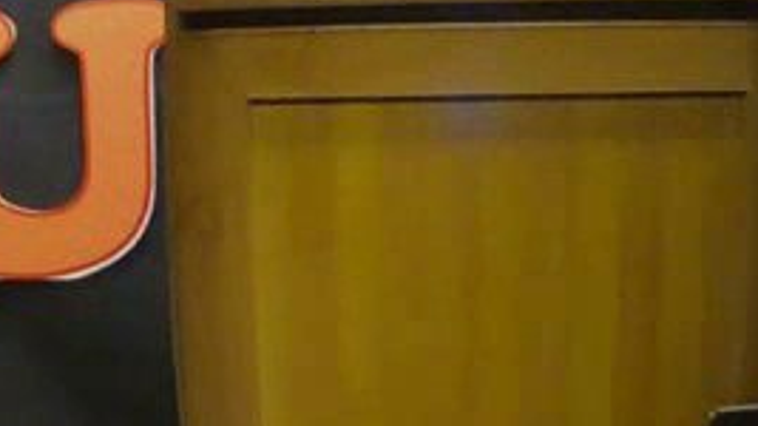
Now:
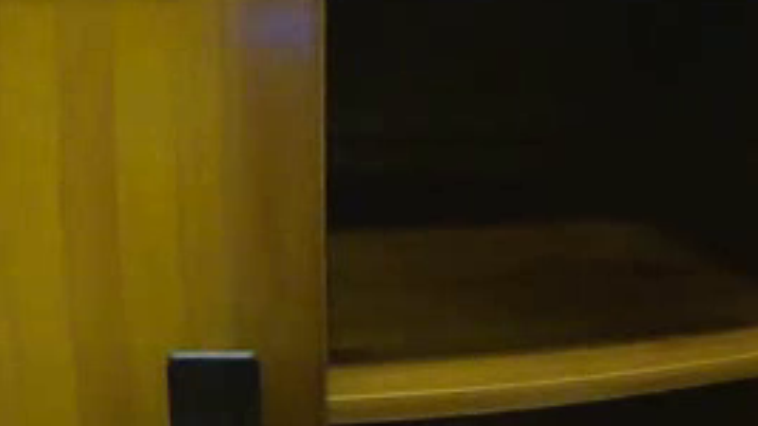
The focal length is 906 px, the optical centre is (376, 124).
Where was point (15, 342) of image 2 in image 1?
[564, 418]
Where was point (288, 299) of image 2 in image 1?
out of view
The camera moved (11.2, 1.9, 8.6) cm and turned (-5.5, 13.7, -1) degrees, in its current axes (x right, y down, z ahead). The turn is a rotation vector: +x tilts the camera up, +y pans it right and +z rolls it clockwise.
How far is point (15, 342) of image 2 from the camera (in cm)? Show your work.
Same point in image 1: (564, 418)
Lens distortion: too large to triangulate
Depth by eye ~ 28.5 cm
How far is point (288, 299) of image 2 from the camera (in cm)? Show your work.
Same point in image 1: out of view, so can't triangulate
Depth by eye ~ 30.1 cm
